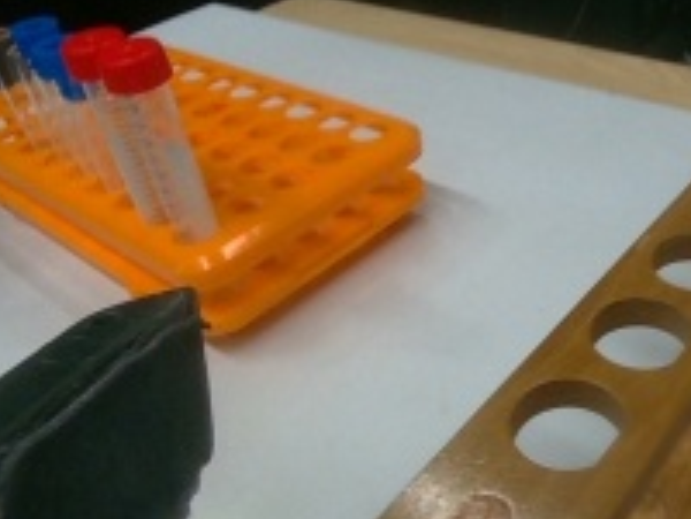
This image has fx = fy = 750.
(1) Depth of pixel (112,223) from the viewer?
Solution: 0.314 meters
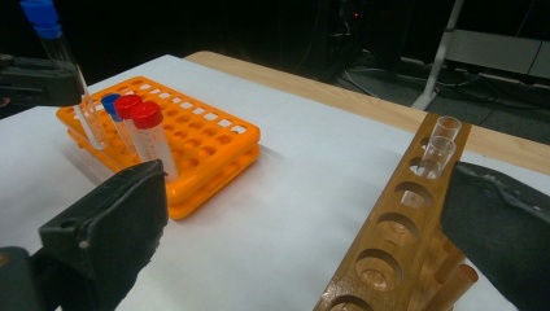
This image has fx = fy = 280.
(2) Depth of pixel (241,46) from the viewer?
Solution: 1.634 meters
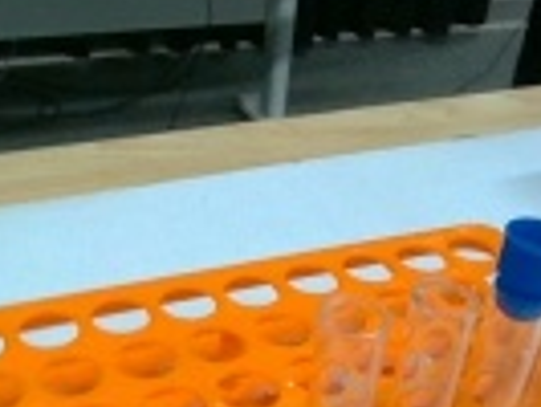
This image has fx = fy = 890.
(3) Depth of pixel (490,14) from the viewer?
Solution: 2.890 meters
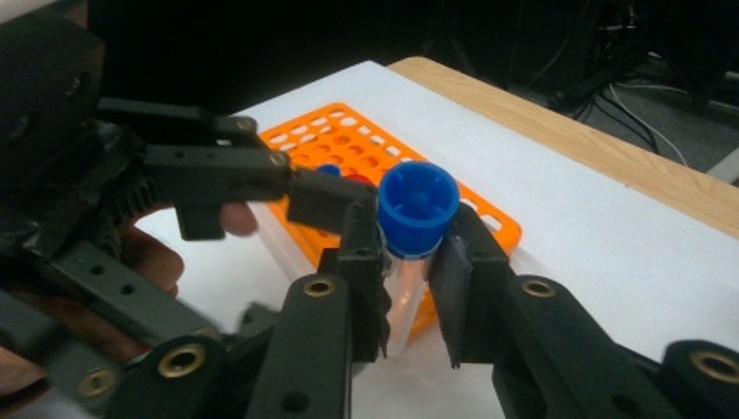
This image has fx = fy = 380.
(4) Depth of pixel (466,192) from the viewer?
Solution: 0.288 meters
